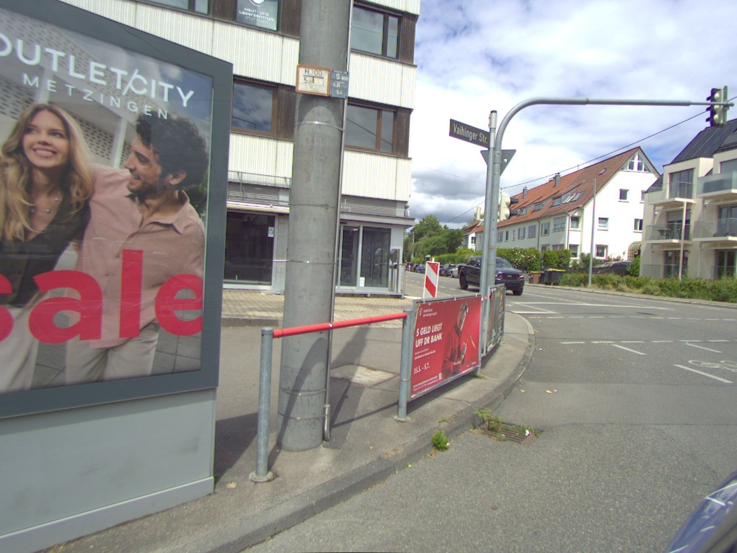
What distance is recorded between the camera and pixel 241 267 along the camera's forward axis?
101 ft

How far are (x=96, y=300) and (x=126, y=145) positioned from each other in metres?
0.81

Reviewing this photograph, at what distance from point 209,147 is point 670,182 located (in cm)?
3930

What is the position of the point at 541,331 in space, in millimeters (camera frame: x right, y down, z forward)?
(3757, 1139, 10082)

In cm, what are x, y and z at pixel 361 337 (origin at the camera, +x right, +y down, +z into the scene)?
(-12, 99, 771)

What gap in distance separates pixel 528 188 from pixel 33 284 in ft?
254

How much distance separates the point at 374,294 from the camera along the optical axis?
14319mm

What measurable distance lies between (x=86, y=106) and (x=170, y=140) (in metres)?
0.43

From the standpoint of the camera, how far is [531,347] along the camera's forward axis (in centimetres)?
792

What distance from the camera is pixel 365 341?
750 centimetres

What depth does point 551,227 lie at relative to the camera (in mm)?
55539

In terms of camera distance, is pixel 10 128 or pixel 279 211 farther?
pixel 279 211

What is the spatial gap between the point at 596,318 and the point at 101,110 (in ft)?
42.7

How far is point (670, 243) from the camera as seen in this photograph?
33.0 metres

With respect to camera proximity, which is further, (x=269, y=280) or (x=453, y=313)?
(x=269, y=280)

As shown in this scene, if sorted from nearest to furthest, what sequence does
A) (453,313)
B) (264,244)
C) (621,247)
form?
(453,313), (264,244), (621,247)

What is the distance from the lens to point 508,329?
9.56m

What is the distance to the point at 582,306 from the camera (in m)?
16.1

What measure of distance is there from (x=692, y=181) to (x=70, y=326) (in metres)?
39.4

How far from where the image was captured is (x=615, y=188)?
48121 millimetres

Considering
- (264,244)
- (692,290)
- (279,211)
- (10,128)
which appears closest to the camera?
(10,128)

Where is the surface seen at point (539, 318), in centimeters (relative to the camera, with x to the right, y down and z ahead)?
(460, 108, 1252)

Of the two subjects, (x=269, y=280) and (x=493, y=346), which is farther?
(x=269, y=280)
